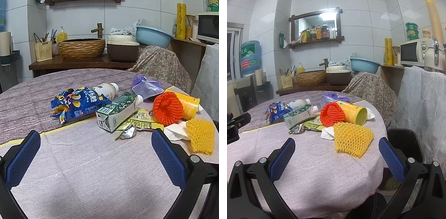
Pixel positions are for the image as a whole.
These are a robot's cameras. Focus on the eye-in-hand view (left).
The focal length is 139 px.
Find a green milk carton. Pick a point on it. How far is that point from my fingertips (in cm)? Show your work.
Where the fingertips would meet: pixel (96, 127), depth ≈ 13.1 cm
Green milk carton: pixel (118, 111), depth ≈ 30.3 cm
Ahead = object depth - fingertip depth = 30.3 - 13.1 = 17.2 cm
Right of the fingertips ≈ 4.9 cm
Down from the fingertips ≈ 1.0 cm
Distance = √(ahead² + right² + down²) = √(17.2² + 4.9² + 1.0²) = 17.9 cm
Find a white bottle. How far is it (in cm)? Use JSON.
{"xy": [107, 89], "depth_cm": 38.1}
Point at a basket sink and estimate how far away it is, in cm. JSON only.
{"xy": [82, 48], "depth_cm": 93.7}
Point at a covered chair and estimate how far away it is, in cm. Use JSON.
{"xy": [161, 66], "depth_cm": 92.7}
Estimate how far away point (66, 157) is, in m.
0.240
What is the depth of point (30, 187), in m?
0.171
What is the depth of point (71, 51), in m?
0.957
